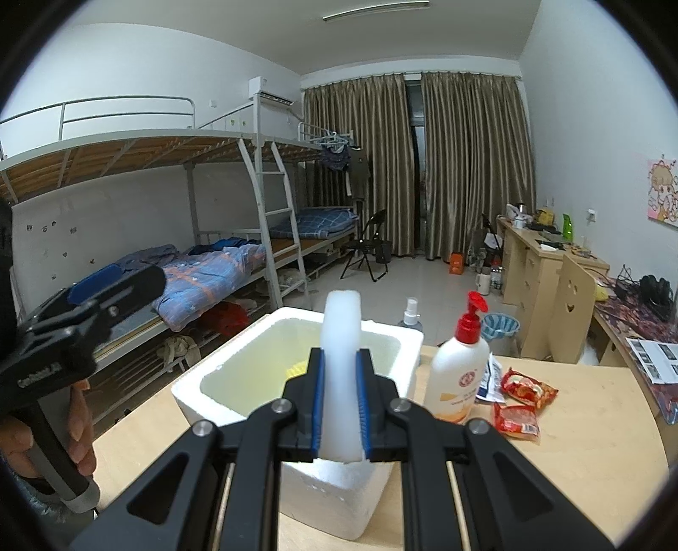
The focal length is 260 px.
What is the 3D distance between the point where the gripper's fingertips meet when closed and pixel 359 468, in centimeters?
6.3

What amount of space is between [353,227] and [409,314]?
318.1 cm

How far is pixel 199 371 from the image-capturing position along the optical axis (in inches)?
7.81

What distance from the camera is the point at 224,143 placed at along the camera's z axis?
1.568 meters

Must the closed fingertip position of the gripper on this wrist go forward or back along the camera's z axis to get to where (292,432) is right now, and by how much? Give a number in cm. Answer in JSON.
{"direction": "back", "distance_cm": 5.9}

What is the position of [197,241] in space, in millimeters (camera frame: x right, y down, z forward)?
(-1410, -475, 2294)

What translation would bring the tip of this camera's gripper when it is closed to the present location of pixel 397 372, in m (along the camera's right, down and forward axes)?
(0.045, 0.029, 0.066)

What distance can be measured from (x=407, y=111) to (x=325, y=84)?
4.512 ft

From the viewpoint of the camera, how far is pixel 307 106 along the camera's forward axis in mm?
3335

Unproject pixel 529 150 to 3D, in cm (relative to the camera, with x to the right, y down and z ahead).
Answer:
(239.9, -174.8, 227.6)

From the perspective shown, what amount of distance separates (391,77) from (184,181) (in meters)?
2.994

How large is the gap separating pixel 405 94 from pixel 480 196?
171.5 centimetres

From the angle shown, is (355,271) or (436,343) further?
(355,271)

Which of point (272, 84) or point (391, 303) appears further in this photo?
point (272, 84)

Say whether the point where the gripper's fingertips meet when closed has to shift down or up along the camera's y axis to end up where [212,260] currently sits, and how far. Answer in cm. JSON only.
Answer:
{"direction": "up", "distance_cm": 21.1}

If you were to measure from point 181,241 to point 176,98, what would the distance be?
4.751 ft

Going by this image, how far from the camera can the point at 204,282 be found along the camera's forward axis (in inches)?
50.56

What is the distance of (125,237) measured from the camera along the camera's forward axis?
1589mm

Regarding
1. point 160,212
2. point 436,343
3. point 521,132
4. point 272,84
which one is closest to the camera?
point 436,343

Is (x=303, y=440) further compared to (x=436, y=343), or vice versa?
(x=436, y=343)

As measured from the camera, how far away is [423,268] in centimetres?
314.4

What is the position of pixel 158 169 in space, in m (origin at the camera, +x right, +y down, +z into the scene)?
(-1.627, -1.079, 1.743)

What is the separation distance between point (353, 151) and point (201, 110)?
1926 millimetres

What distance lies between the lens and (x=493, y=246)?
2.413 metres

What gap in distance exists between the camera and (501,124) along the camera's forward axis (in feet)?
7.676

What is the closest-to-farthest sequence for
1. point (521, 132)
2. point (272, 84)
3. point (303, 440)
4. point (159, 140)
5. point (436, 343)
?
point (303, 440) → point (159, 140) → point (436, 343) → point (521, 132) → point (272, 84)

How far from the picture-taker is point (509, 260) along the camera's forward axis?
6.578 ft
